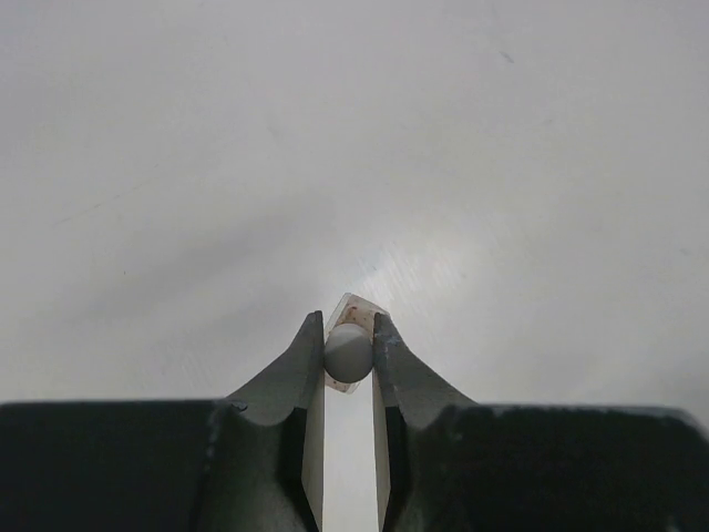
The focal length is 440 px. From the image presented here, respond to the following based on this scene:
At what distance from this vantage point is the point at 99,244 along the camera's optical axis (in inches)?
13.33

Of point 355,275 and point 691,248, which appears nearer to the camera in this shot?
point 355,275

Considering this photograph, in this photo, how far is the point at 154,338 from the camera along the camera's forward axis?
34.0 cm

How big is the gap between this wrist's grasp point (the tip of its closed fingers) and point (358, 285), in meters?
0.214

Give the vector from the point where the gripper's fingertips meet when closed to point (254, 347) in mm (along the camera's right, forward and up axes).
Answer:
(-81, 200, -43)

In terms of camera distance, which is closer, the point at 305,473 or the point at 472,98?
the point at 305,473

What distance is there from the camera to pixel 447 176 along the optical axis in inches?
14.92

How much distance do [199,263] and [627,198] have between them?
0.386 metres

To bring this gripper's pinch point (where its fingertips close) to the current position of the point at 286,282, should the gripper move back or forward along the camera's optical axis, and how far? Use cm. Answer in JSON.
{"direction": "forward", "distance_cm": 20.6}

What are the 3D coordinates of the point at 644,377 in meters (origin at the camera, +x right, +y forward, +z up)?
(0.261, 0.391, -0.095)

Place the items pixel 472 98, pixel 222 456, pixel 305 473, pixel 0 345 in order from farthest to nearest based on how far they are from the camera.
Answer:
pixel 472 98
pixel 0 345
pixel 305 473
pixel 222 456

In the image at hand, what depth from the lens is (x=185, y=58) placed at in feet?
1.164

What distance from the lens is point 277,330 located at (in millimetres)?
353

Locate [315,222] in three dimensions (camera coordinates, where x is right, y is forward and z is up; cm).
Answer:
(-3.5, 36.1, 4.2)

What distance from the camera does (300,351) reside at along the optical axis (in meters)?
0.108

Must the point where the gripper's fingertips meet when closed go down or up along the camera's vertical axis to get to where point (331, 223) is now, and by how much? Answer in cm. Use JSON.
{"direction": "up", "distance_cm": 5.8}

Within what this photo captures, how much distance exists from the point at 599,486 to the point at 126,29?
43.5cm

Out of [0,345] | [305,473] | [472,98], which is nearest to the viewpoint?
[305,473]

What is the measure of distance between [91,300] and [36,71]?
0.186 meters

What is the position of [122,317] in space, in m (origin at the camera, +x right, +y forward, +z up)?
(-0.184, 0.338, -0.035)

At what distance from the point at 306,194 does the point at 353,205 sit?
4.1 centimetres

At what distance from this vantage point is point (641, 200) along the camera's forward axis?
0.402m

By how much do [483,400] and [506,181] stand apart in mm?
193

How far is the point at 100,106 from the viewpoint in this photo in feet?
1.128

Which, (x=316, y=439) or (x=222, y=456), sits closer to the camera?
(x=222, y=456)

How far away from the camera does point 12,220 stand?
33.1 cm

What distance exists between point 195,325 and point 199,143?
14.7 cm
